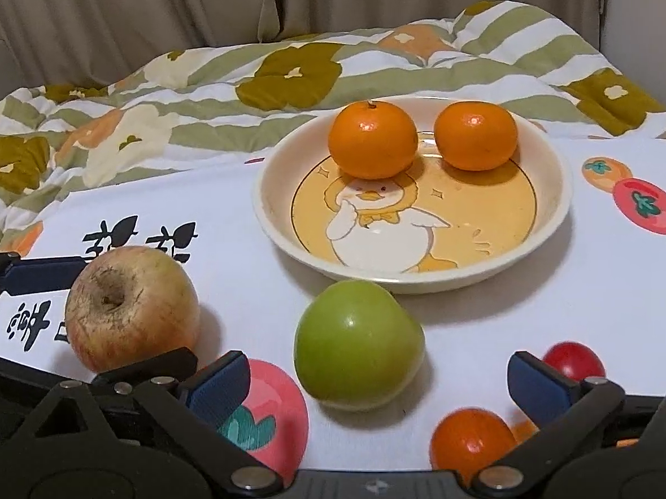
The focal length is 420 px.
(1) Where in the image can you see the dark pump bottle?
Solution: no dark pump bottle visible
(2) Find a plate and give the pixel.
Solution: (x=268, y=214)
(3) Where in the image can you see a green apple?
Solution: (x=358, y=346)
